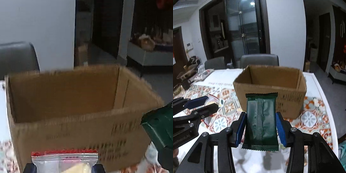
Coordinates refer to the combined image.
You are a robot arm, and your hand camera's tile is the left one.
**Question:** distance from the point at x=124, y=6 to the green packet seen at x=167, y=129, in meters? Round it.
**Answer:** Roughly 2.74 meters.

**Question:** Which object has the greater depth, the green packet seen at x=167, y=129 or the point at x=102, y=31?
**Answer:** The point at x=102, y=31.

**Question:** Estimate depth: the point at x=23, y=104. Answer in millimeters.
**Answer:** Roughly 358 millimeters.

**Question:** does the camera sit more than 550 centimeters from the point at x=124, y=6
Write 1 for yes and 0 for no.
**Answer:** 0

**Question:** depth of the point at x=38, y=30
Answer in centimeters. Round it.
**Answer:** Roughly 133 centimeters.

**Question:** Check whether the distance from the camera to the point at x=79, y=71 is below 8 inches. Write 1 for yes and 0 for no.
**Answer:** 0

